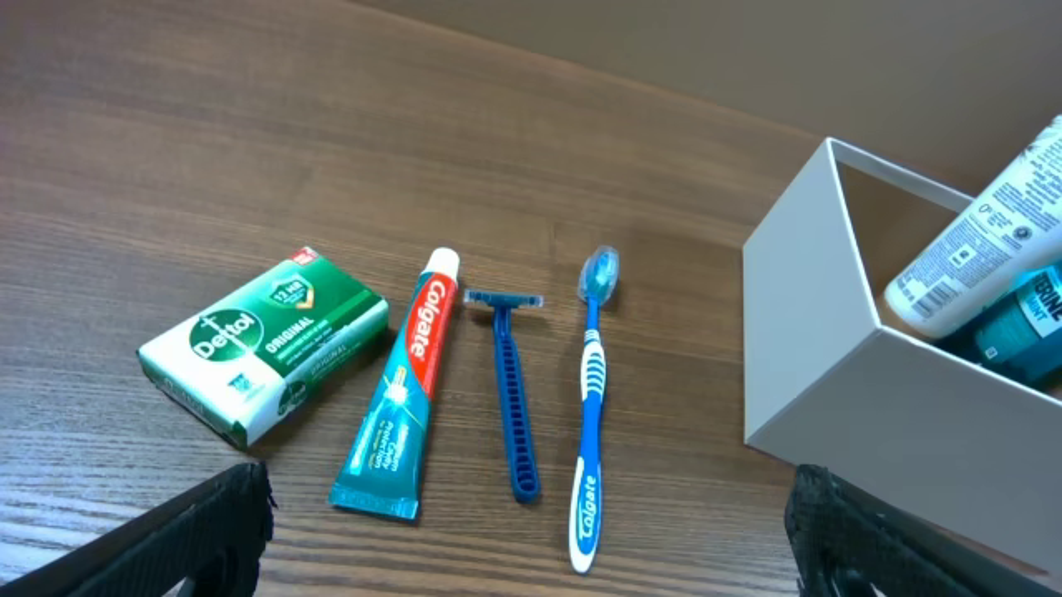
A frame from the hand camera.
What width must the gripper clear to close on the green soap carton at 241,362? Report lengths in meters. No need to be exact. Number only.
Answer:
0.05
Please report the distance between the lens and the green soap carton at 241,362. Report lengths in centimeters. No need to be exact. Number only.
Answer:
21
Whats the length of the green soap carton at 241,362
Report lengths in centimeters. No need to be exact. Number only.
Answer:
9
